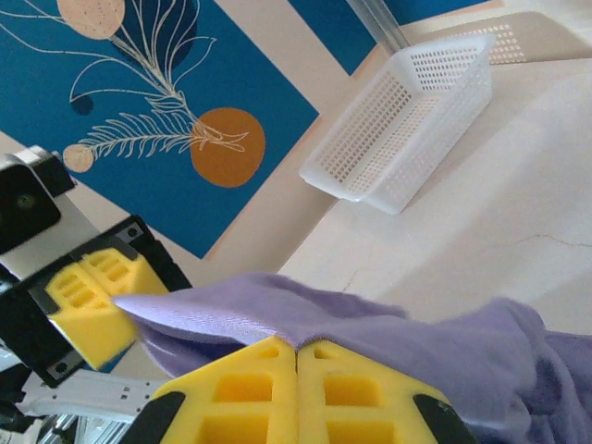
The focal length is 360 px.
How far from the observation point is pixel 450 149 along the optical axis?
0.620 meters

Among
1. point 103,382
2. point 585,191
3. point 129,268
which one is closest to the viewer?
point 129,268

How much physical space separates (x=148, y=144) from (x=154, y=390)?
1.411 ft

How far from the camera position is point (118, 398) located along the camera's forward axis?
0.471m

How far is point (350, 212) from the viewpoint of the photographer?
28.90 inches

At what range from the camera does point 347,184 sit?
30.63 inches

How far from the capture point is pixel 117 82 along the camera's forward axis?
636 millimetres

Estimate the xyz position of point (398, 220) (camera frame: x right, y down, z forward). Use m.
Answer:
(0.178, -0.002, 0.623)

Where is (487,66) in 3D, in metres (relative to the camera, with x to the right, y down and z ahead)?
(0.308, -0.249, 0.575)

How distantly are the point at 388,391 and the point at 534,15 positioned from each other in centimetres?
69.0

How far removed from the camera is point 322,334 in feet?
0.283

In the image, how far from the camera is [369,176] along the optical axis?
29.33 inches

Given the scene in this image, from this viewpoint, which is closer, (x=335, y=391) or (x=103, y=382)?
(x=335, y=391)

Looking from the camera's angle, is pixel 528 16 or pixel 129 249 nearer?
pixel 129 249

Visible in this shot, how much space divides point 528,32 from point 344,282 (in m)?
0.503

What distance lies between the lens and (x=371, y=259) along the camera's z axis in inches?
24.17

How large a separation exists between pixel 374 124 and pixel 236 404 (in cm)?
77.9

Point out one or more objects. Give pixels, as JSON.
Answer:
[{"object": "basket", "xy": [407, 129]}]
